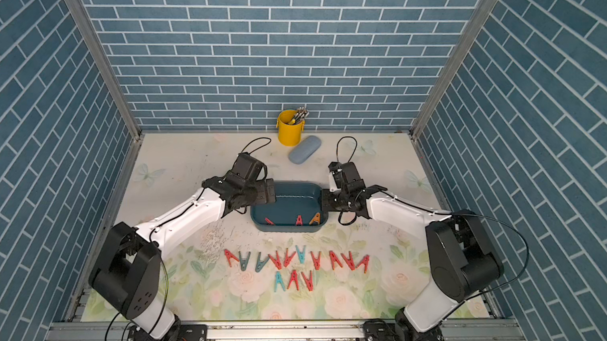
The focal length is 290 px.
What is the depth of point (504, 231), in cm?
81.9
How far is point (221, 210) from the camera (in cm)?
60.0
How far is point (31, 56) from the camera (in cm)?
70.6
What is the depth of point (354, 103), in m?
1.160
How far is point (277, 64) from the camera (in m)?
1.023
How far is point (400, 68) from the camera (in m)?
1.043
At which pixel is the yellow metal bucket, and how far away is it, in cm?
(289, 132), 114.2 cm
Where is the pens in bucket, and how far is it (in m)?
(301, 113), 1.059 m
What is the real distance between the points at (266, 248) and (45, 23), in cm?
86.2
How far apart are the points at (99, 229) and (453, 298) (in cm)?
101.6
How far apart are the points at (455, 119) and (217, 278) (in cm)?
95.1
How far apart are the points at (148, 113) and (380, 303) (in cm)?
106.3
